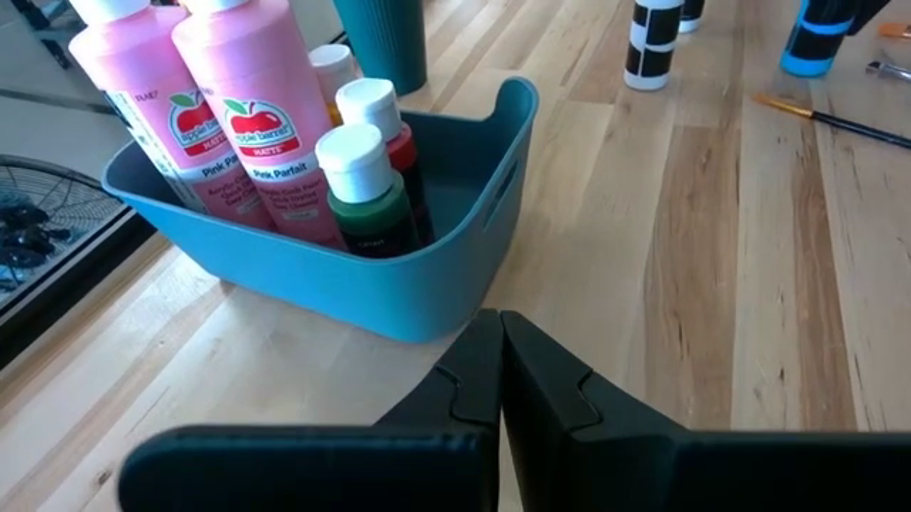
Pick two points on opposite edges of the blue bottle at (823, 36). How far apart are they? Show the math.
True size ≈ 3.3 cm
Endpoints: (795, 26), (840, 43)
Size in the image = √((840 - 795)² + (43 - 26)²) = 48 px
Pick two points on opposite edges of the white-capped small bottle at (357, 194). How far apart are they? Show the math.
True size ≈ 3.2 cm
Endpoints: (330, 202), (404, 181)
Size in the image = √((404 - 330)² + (202 - 181)²) = 77 px
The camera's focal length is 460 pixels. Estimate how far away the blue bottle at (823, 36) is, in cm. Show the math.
Distance = focal length · true size / size in the image = 460 · 3.3 / 48 = 31.6 cm
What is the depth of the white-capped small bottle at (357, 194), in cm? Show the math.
Distance = focal length · true size / size in the image = 460 · 3.2 / 77 = 19.1 cm
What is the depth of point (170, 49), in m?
0.19
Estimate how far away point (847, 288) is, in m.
0.22
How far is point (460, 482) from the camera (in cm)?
3.5
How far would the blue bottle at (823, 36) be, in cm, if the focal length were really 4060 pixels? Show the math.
Distance = focal length · true size / size in the image = 4060 · 3.3 / 48 = 279.1 cm
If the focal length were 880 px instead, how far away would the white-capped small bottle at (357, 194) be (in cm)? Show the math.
Distance = focal length · true size / size in the image = 880 · 3.2 / 77 = 36.6 cm
